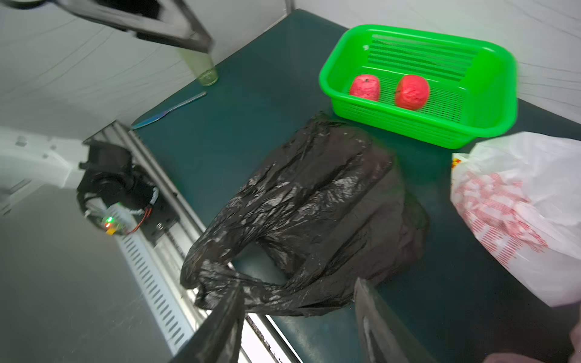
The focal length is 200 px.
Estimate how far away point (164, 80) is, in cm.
61.9
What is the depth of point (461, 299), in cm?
33.0
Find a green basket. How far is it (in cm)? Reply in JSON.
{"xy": [469, 68], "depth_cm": 48.7}
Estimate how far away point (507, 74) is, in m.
0.41
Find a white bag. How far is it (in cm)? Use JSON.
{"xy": [515, 197], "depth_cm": 31.2}
